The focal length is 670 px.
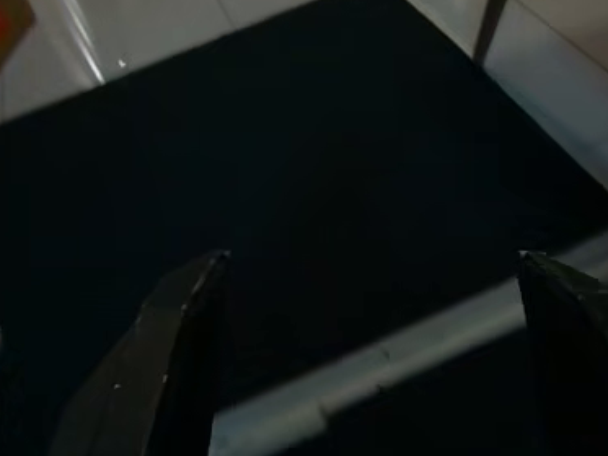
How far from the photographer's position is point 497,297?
901 mm

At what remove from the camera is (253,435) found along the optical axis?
863 mm

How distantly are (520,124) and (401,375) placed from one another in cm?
48.4

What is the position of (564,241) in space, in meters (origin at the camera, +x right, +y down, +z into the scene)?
(0.372, 0.020, 0.929)

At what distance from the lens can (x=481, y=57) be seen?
1214 millimetres

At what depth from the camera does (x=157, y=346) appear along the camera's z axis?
81 millimetres

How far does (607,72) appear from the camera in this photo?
1.107 meters

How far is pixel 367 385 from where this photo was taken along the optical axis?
87.0 cm

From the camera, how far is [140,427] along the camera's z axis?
0.071m

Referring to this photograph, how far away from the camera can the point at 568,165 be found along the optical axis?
100.9cm

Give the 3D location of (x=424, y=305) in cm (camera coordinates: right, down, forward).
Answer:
(16.8, 10.7, 92.0)

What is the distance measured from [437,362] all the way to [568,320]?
2.646ft

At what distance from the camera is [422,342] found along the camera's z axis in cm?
88.6

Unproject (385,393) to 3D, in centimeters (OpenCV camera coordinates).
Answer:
(10.5, 21.1, 85.7)

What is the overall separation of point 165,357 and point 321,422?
0.809 metres
